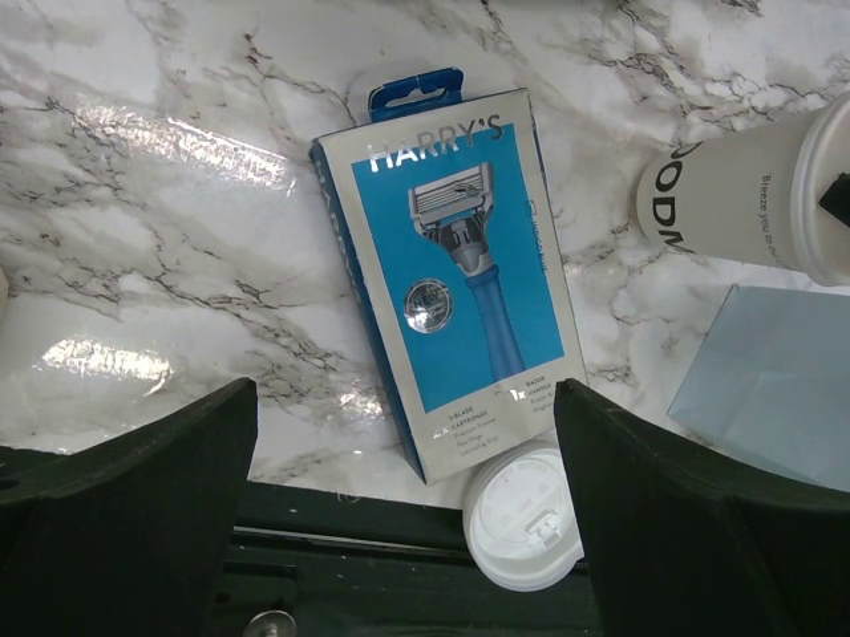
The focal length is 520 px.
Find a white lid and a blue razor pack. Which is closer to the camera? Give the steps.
White lid: pixel (521, 530), depth ≈ 33.3 cm
Blue razor pack: pixel (434, 186), depth ≈ 26.3 cm
Comparison: 26.3 < 33.3
Closer to the camera: blue razor pack
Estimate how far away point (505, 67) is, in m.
0.30
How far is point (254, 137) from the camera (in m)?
0.26
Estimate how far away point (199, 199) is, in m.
0.26
